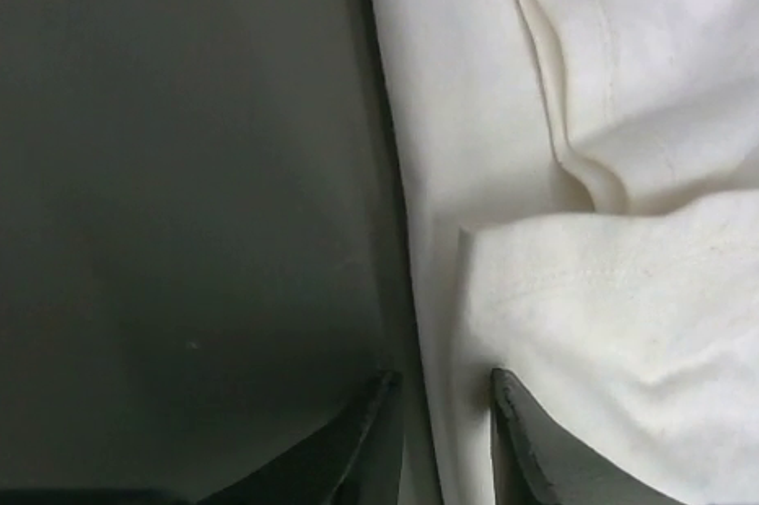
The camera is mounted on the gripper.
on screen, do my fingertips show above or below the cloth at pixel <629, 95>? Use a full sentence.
In the picture, the fingertips are below the cloth at pixel <629, 95>.
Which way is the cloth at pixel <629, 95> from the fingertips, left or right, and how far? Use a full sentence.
Compared with the fingertips, the cloth at pixel <629, 95> sits off to the side by 0.046 m right.
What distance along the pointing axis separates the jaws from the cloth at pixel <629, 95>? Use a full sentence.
The forward offset of the cloth at pixel <629, 95> from the gripper's fingertips along the gripper's pointing direction is 0.063 m.
